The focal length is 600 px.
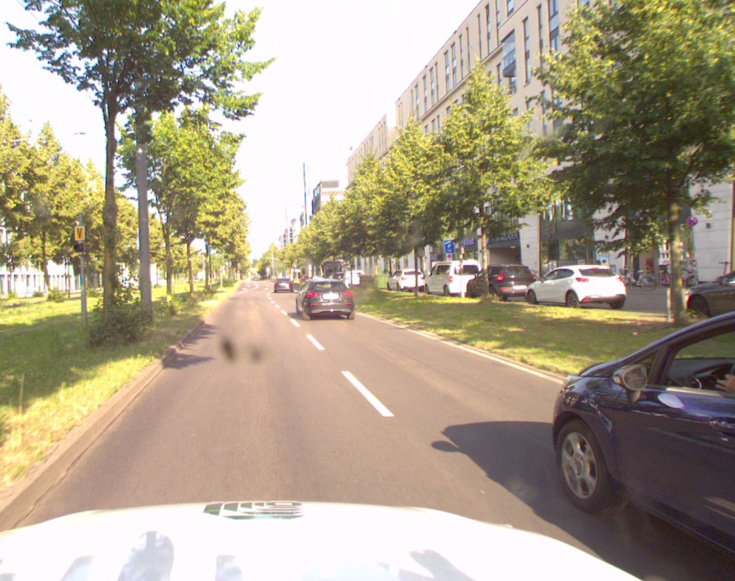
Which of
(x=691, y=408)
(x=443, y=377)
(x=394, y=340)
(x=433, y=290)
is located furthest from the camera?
(x=433, y=290)

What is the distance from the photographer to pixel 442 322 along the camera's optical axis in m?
18.6

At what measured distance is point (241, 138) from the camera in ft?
41.8

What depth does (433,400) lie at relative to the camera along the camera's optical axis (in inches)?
308

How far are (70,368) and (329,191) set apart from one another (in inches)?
2139

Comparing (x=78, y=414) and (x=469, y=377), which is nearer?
(x=78, y=414)

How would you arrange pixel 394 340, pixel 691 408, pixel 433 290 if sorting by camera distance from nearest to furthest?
1. pixel 691 408
2. pixel 394 340
3. pixel 433 290

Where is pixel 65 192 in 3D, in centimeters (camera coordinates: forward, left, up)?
(3754, 2069, 658)

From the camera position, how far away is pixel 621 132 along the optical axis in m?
13.0

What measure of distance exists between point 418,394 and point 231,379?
2.79m

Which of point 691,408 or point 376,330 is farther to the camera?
point 376,330

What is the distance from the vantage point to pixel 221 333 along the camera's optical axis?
16534mm

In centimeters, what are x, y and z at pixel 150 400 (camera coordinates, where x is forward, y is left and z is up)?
(737, 283, -141)

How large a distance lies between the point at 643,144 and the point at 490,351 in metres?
5.14

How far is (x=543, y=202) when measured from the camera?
22.3m

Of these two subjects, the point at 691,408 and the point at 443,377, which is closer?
the point at 691,408

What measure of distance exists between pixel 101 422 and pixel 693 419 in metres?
4.80

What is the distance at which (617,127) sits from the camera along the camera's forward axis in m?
12.9

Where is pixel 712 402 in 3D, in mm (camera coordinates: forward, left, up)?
(3316, -1593, -526)

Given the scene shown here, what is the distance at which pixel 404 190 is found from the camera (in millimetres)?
31799

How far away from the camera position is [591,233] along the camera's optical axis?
642 inches

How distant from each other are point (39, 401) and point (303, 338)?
8.89 m

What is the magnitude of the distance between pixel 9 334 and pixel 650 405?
17.3m
